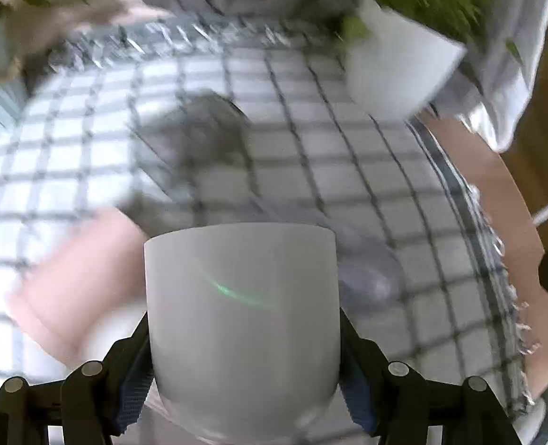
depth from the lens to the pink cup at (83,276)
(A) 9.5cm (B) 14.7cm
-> (B)
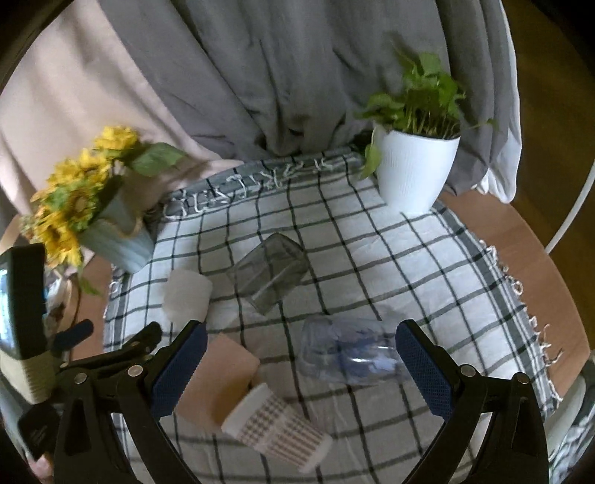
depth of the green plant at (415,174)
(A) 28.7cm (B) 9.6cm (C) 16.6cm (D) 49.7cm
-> (A)
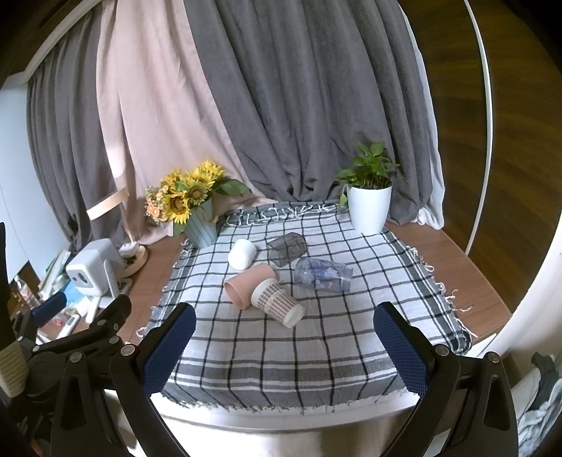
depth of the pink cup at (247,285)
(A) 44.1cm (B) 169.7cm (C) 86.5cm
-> (A)
